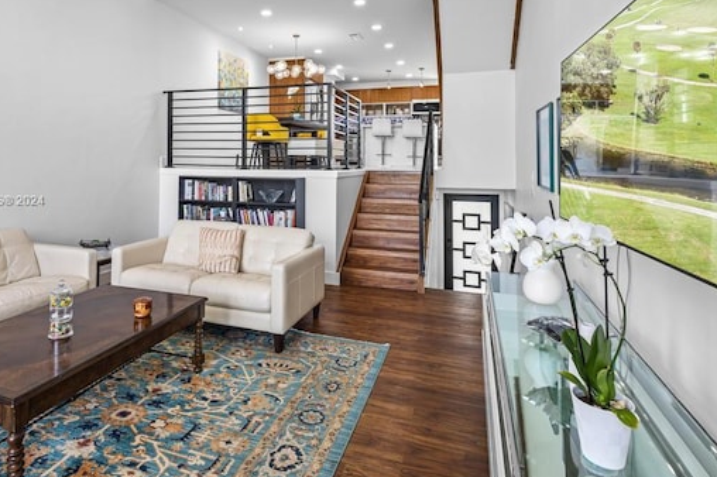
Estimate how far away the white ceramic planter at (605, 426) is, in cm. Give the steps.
Endpoints: (571, 388), (623, 468)
True size ~ 24.1 cm
Size in pixels = sqrt((623 - 571)**2 + (468 - 388)**2) = 95 px
Focal length ~ 440 px
Depth = focal length * true size / size in pixels = 440 * 24.1 / 95 = 111.6 cm
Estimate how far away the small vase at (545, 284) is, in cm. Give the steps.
Endpoints: (521, 285), (563, 285)
True size ~ 19.6 cm
Size in pixels = 563 - 521 = 42 px
Depth = focal length * true size / size in pixels = 440 * 19.6 / 42 = 205.3 cm
